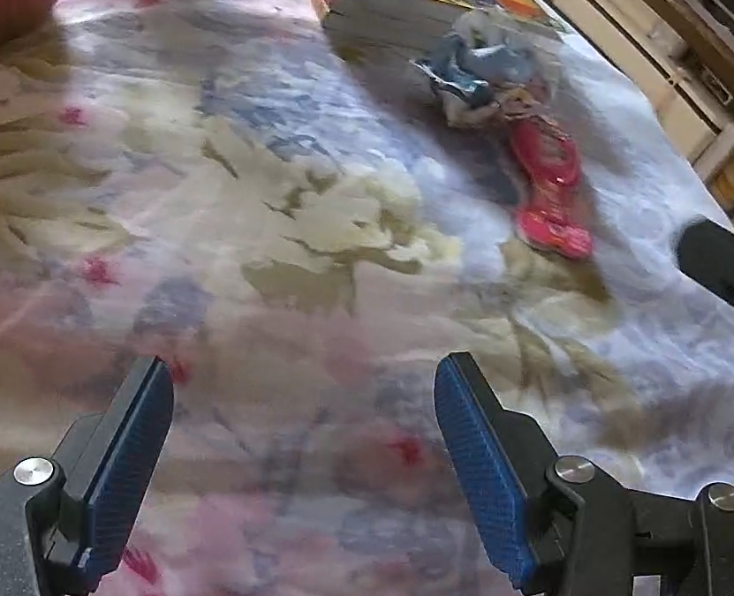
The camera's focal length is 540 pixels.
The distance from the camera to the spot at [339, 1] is 24 cm.
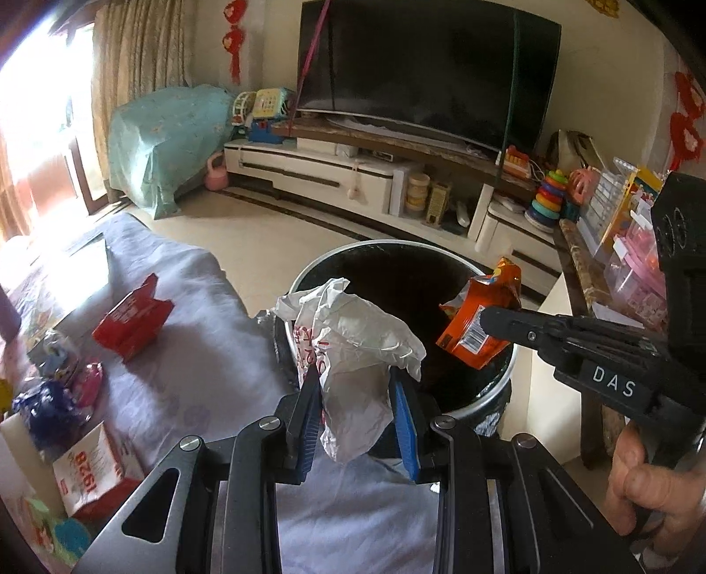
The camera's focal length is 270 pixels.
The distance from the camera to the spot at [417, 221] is 106 cm.
